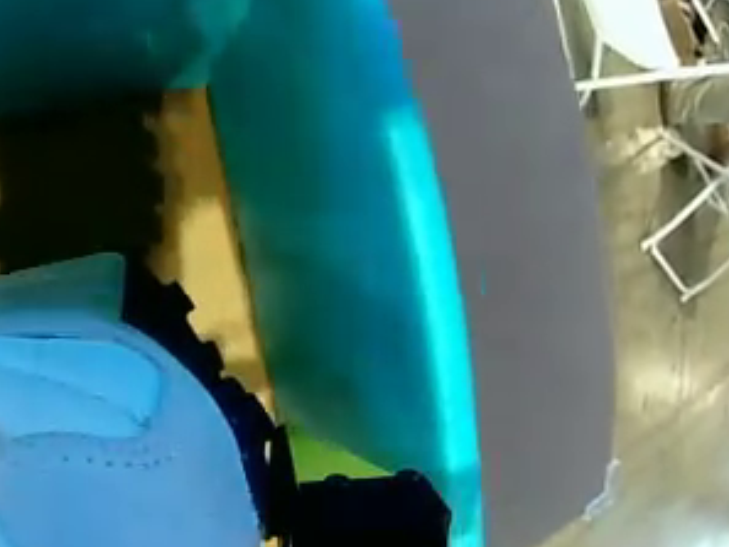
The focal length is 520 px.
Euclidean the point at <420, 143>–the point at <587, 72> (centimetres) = 158.2
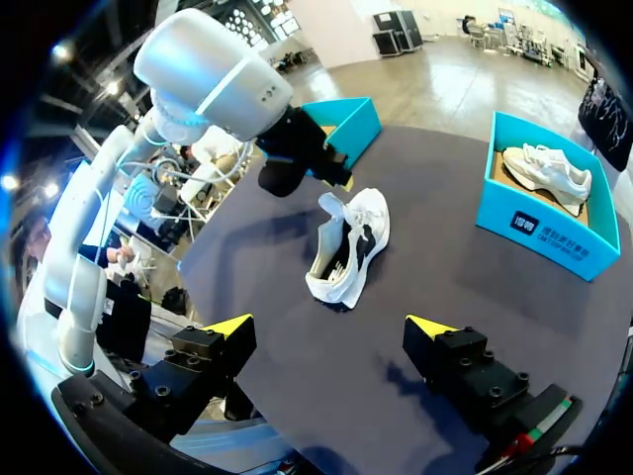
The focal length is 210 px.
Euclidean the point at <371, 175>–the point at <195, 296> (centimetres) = 76.8
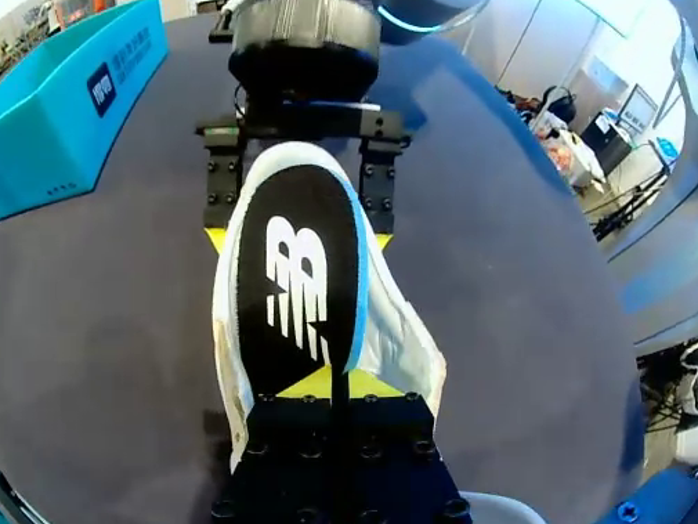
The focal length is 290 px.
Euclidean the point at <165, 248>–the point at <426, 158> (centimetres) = 28.5
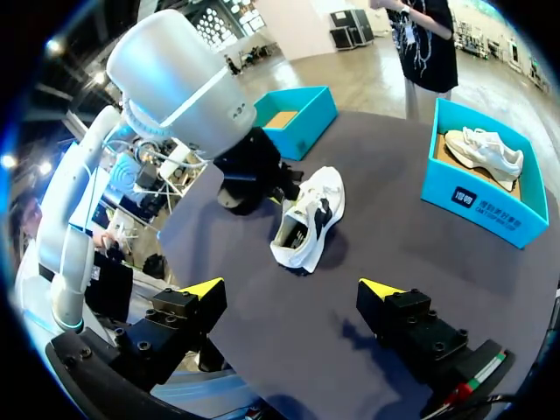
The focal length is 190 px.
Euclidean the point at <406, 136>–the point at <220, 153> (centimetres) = 58.0
